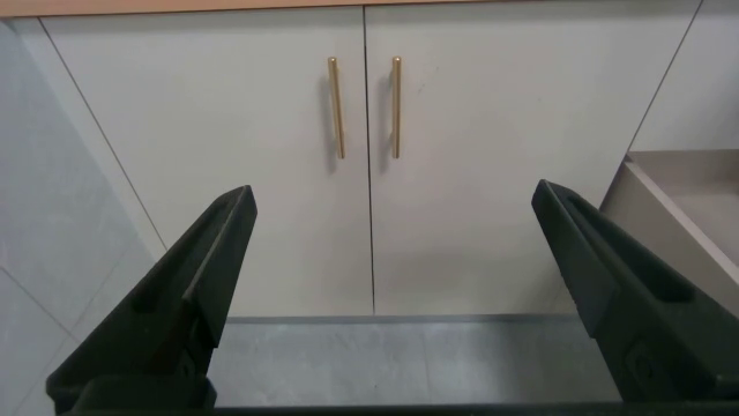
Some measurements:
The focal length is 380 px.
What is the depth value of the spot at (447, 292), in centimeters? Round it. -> 83 centimeters
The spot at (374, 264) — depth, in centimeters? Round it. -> 76 centimeters
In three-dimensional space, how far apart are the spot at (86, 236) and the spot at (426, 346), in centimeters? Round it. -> 75 centimeters
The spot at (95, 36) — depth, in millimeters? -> 474 millimeters
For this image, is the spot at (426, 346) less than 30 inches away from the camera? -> no
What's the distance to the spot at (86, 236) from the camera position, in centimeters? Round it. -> 58 centimeters
